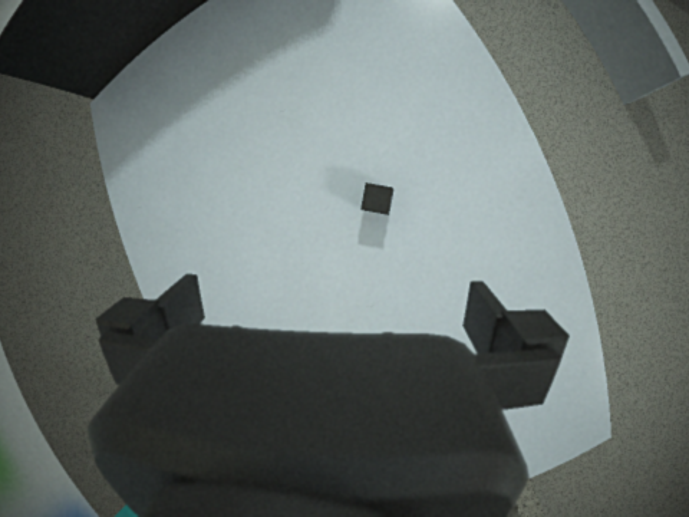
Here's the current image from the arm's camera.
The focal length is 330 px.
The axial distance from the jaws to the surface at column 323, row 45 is 0.382m.
